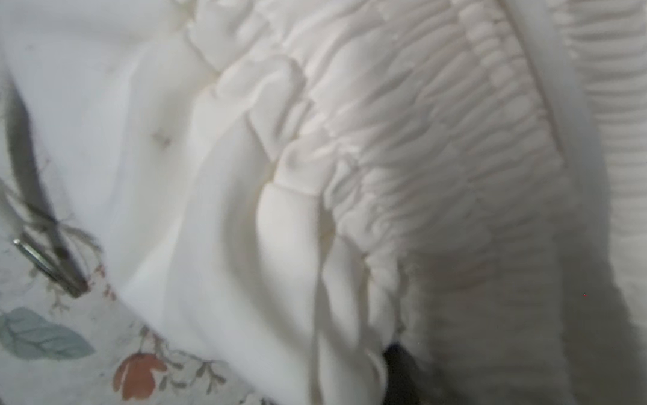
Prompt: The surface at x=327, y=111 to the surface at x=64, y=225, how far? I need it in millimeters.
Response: 88 millimeters

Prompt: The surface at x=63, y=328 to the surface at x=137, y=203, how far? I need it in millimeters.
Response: 64 millimeters

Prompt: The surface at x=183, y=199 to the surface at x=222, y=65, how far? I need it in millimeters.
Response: 26 millimeters

